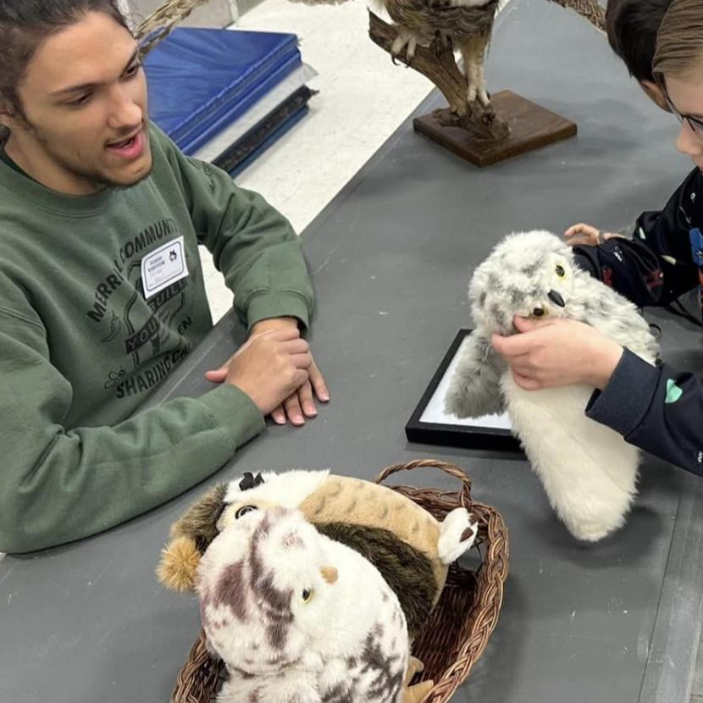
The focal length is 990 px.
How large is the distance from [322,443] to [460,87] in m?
0.91

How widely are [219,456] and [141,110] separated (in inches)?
17.4

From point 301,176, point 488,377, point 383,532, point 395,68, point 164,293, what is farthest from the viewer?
point 395,68

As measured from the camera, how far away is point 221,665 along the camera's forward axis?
89cm

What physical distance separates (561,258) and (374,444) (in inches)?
13.2

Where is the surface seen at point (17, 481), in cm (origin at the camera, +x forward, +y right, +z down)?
(108, -36, 14)

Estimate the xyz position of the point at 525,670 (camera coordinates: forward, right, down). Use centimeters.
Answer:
(90, 16, 29)

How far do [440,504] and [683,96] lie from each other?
470mm

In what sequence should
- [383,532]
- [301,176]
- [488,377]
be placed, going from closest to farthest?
[383,532] → [488,377] → [301,176]

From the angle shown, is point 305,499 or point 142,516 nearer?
point 305,499

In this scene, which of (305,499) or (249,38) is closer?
(305,499)

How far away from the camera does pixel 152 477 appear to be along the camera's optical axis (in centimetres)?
115

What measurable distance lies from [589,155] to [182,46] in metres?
2.31

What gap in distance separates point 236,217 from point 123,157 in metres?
0.34

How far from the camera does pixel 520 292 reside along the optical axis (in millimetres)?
983

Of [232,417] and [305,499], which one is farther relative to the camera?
[232,417]

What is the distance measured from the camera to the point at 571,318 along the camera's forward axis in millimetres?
984

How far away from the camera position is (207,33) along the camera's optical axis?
12.2 feet

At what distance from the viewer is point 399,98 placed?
12.6ft

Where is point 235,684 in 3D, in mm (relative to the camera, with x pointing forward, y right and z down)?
(818, -93, 269)

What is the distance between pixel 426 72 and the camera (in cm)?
186

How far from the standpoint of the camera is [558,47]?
2229 mm

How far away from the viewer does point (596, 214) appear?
61.0 inches
